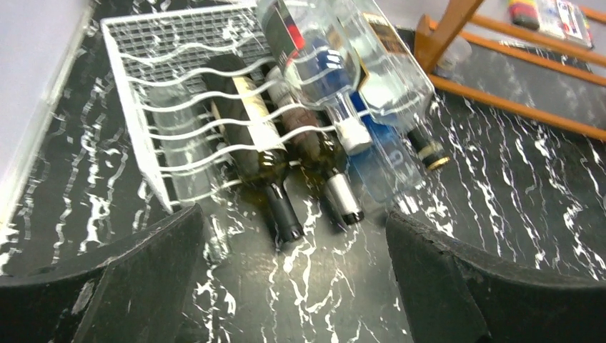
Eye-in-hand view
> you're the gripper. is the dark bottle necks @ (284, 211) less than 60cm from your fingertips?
Yes.
